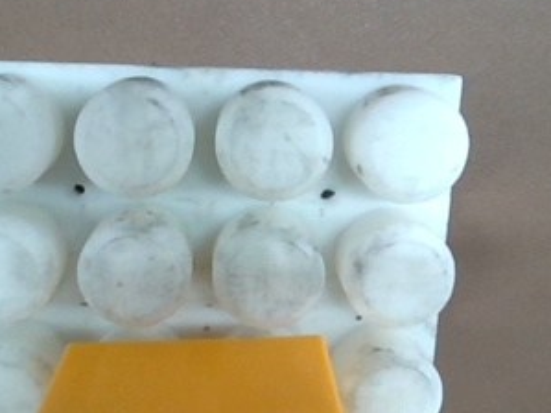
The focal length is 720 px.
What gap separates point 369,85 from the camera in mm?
178

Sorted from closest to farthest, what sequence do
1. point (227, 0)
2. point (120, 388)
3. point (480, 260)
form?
point (120, 388), point (227, 0), point (480, 260)

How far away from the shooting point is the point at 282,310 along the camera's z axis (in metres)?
0.172

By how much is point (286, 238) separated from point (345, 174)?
0.025 m

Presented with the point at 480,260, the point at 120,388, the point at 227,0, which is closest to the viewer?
the point at 120,388

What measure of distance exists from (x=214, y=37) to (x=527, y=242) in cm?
10.1

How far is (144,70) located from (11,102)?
3.3 centimetres

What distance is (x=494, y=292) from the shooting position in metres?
0.201

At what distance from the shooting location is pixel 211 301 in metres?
0.184

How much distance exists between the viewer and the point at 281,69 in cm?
18.0

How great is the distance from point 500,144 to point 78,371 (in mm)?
120

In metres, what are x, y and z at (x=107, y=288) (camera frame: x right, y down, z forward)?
(-0.039, 0.019, 0.166)

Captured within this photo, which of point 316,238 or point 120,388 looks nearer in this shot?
point 120,388

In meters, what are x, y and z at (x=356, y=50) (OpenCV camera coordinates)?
(0.020, -0.039, 0.181)

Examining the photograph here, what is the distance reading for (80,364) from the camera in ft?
0.532

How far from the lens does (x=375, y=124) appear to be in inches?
6.53

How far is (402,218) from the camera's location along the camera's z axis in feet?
0.582

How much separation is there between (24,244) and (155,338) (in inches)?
1.64

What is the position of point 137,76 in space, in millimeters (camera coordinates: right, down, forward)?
(-34, -32, 174)

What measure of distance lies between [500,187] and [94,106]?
108mm

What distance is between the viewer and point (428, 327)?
7.62 inches

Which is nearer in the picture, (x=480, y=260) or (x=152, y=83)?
(x=152, y=83)

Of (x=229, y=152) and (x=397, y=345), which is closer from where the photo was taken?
(x=229, y=152)
